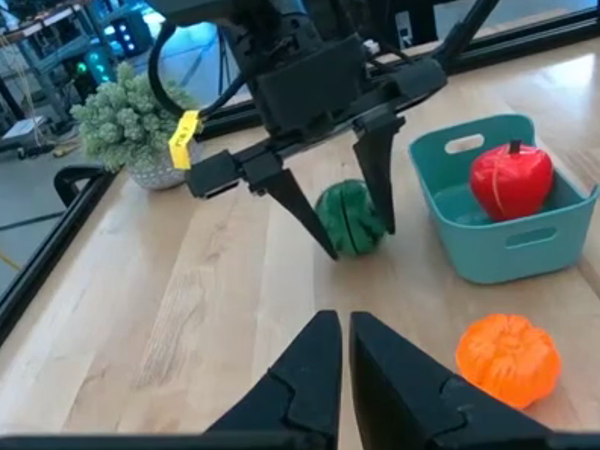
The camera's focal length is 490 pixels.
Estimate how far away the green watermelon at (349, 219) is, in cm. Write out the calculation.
Physical size ≈ 5.8 cm
Edges: (334, 184), (364, 253)
Size in the image = √((364 − 334)² + (253 − 184)²) = 75 px
Distance = focal length × physical size / size in the image = 490 × 5.8 / 75 = 37.9 cm
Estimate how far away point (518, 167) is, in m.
0.357
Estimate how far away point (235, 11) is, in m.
0.261
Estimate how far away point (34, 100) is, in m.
4.529
